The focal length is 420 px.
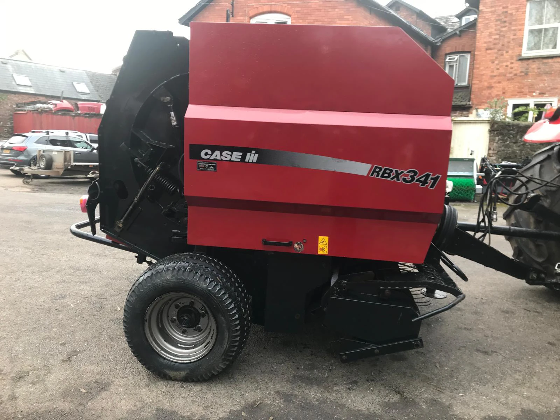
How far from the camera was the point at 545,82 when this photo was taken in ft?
46.2

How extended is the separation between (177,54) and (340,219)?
1.72 m

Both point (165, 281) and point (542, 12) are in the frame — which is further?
point (542, 12)

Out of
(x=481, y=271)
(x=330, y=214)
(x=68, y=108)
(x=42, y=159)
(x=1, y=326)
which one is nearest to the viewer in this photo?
(x=330, y=214)

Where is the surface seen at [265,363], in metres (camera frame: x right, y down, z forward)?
(-0.11, 1.19, 3.23)

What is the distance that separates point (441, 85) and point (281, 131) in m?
0.99

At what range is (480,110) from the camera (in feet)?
48.5

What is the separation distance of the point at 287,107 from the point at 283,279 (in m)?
1.19

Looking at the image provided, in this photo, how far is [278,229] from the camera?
108 inches

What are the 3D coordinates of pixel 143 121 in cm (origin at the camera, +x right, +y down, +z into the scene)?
(-104, -68, 316)

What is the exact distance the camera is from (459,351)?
11.6 feet

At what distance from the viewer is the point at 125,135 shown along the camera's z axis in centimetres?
320

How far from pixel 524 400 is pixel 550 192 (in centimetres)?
191

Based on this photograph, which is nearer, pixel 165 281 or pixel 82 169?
pixel 165 281

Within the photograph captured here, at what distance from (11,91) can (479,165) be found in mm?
32180

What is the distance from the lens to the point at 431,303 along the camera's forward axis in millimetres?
4395

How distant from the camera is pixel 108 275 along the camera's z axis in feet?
16.9

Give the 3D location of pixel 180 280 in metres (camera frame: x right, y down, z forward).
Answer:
(-0.67, 0.47, 2.80)

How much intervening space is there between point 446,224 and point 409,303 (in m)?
0.72

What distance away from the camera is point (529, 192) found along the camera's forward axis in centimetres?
352

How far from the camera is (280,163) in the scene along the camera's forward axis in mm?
2600

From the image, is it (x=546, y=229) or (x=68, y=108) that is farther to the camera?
(x=68, y=108)

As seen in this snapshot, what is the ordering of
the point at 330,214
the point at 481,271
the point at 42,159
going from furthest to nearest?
the point at 42,159
the point at 481,271
the point at 330,214
